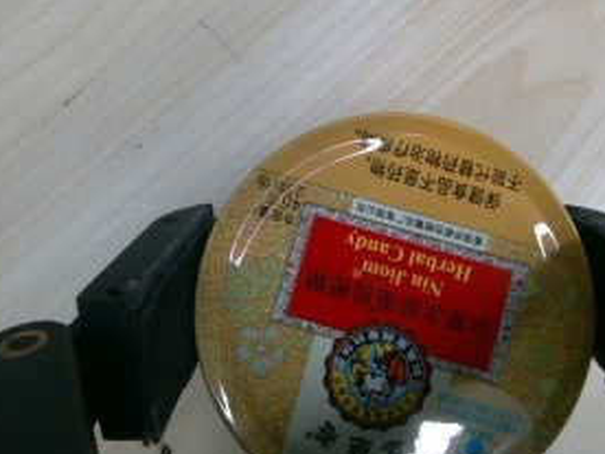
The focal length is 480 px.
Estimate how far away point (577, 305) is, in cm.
7.9
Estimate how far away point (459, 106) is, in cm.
15.2
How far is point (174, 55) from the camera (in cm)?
15.0
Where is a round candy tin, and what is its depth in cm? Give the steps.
Location: (393, 299)
Endpoints: (198, 290), (590, 290)
Span in the image = 590 - 198 = 392 px
Actual span: about 6.6 cm
Distance from the camera = focal length * actual span / span in the image = 480 * 6.6 / 392 = 8.1 cm
